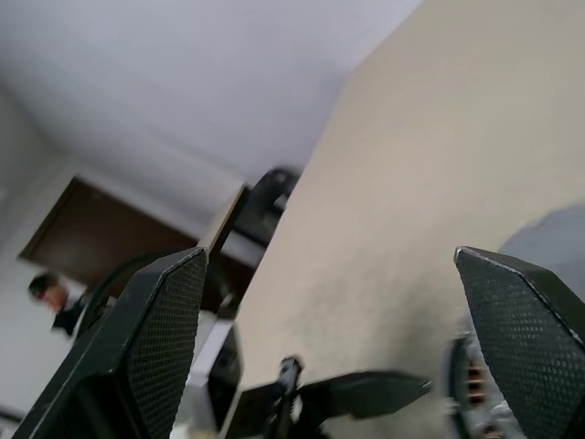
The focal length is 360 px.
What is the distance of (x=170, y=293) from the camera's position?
0.077 metres

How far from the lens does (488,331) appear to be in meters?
0.087

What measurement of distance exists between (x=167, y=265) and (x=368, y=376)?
12.3 centimetres

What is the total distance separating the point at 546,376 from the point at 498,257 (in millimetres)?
28

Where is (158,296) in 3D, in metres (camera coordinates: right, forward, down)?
(-0.025, 0.070, 0.015)

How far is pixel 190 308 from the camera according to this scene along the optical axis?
0.297ft

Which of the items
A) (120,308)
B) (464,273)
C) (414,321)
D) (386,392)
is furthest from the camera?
(414,321)

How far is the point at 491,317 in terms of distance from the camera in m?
0.085

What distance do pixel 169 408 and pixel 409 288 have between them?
216 millimetres

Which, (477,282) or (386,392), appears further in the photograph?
(386,392)

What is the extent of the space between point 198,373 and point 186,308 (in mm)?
87

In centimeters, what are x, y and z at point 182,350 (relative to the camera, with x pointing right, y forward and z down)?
(-2.4, 8.2, 3.0)

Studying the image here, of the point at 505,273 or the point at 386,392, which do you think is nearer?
the point at 505,273

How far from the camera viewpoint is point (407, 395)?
155mm

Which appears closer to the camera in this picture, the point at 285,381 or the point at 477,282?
the point at 477,282

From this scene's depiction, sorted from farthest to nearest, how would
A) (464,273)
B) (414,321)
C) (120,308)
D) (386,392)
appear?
(414,321) > (386,392) > (464,273) > (120,308)

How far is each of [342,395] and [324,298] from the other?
19.8cm

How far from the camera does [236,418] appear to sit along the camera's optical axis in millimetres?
168

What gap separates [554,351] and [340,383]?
0.124m

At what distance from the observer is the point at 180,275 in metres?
0.084

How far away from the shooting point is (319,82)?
0.833 metres

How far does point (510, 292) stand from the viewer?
7.6 centimetres

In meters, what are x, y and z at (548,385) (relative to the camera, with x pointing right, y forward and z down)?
(0.049, 0.067, 0.031)
